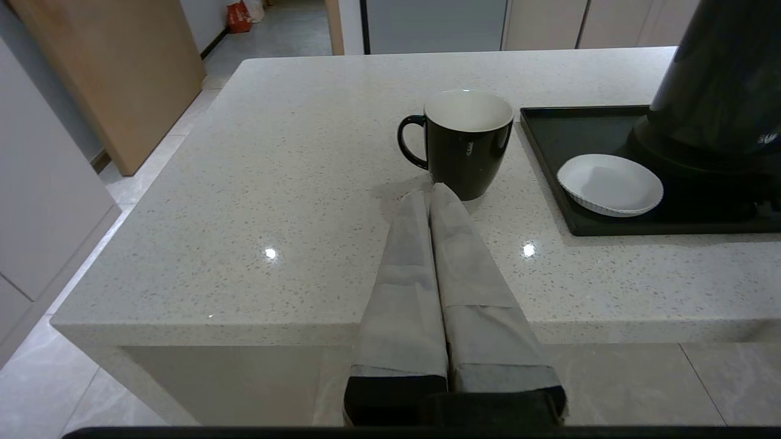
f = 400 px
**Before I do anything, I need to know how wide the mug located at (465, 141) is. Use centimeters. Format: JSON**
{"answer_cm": 9.7}

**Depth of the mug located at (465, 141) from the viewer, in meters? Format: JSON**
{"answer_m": 0.385}

